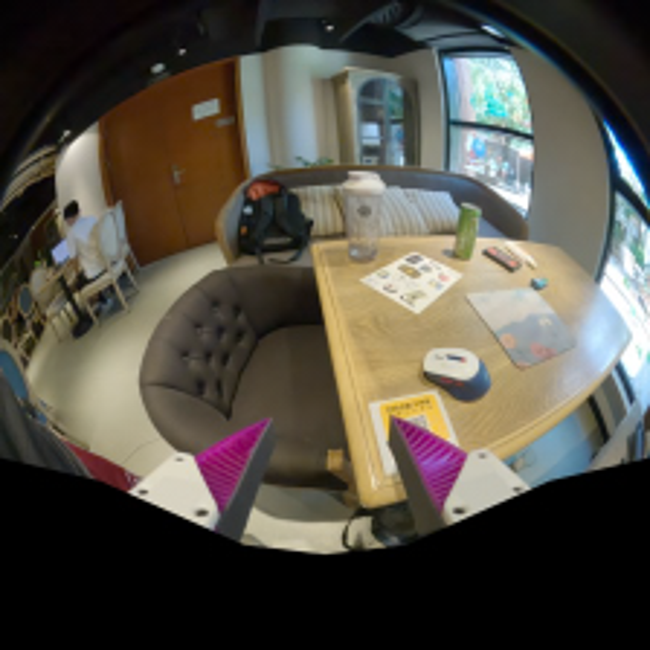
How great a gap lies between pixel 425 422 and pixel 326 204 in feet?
4.460

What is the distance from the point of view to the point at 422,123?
79.72 inches

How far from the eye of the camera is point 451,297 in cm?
48.3

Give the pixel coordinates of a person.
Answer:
(73, 248)

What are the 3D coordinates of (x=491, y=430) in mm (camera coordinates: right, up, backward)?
(225, -144, -265)

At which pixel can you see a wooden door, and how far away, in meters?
(181, 161), 2.145 meters

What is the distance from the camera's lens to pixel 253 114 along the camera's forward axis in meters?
2.005

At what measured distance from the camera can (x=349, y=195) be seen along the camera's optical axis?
497mm

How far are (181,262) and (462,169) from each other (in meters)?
3.298

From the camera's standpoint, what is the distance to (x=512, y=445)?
0.784 ft

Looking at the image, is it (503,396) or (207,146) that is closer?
(503,396)

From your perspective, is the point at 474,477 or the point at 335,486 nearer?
the point at 474,477

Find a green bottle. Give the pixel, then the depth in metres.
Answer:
(465,227), 0.556 metres

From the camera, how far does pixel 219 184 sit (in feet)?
8.186

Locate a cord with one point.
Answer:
(364, 532)

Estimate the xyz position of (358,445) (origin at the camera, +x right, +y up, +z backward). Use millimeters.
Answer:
(40, -147, -283)

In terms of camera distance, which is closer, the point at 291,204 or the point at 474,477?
the point at 474,477

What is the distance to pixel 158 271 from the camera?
2491 mm

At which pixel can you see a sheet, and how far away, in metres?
(538,329), 0.389 metres

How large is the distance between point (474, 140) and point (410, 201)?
1411 millimetres

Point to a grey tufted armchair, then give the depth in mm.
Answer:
[233, 335], 725 mm

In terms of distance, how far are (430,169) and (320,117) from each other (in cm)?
165.3

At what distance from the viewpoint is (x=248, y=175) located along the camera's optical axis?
8.109ft
